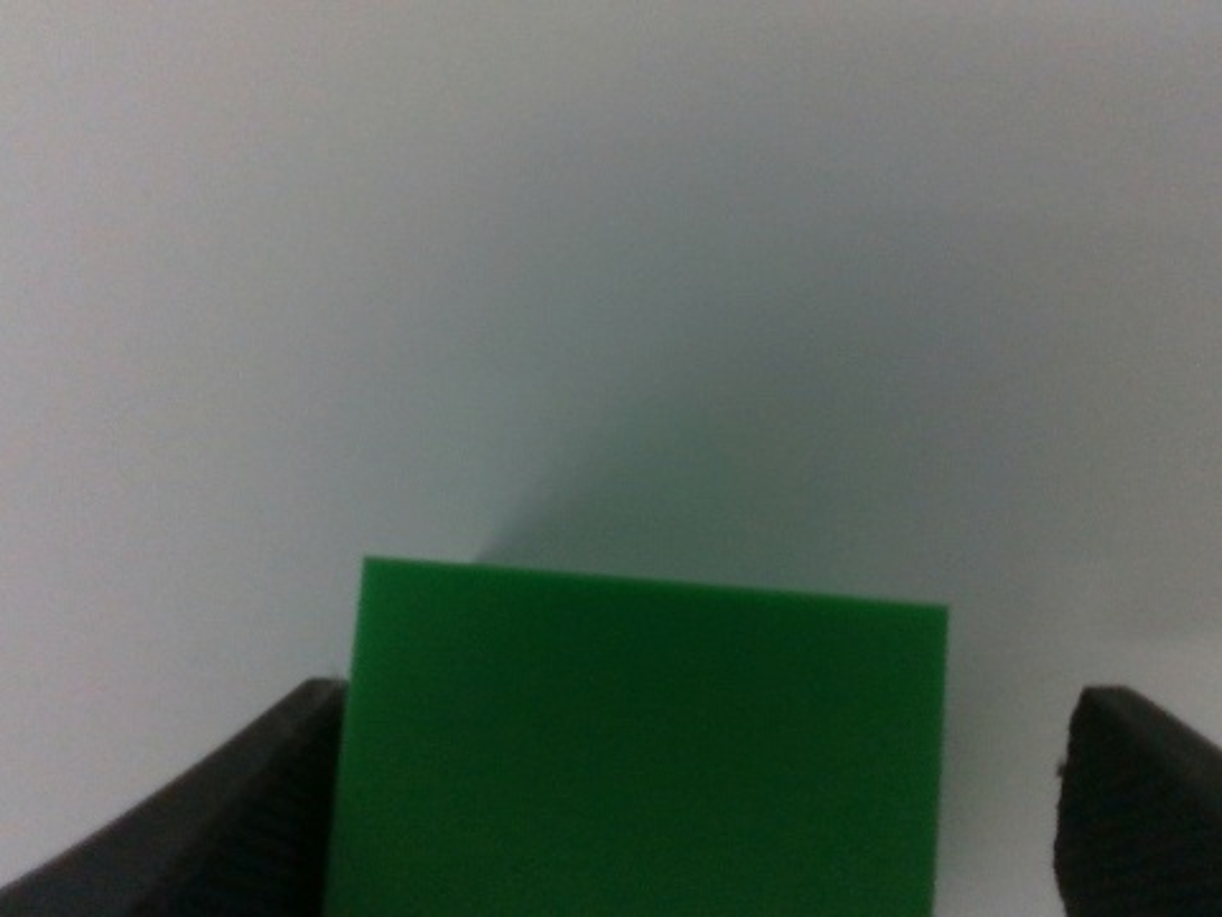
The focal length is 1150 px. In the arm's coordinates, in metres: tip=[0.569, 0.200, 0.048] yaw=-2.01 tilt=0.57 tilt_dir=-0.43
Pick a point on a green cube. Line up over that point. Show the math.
Green cube: at (653, 739)
Going straight down, the gripper lands at: (708, 775)
Gap right in the image ≈ -0.005 m
Gap up in the image ≈ 0.003 m
Image right, in the arm's axes = (cos(yaw), sin(yaw)) = (cos(-2.01), sin(-2.01)) = (-0.425, -0.905)
Image up, in the arm's axes = (-sin(yaw), cos(yaw)) = (0.905, -0.425)
Move = gap right × image right + gap up × image up = -0.005 × (-0.425, -0.905) + 0.003 × (0.905, -0.425) = (0.005, 0.003) m
Target = tip + move = (0.569, 0.200) + (0.005, 0.003) = (0.574, 0.203) m
Length of the move = √(0.005² + 0.003²) = 0.006 m
Already lined up (within 0.02 m)? 0.006 < 0.02, so yes
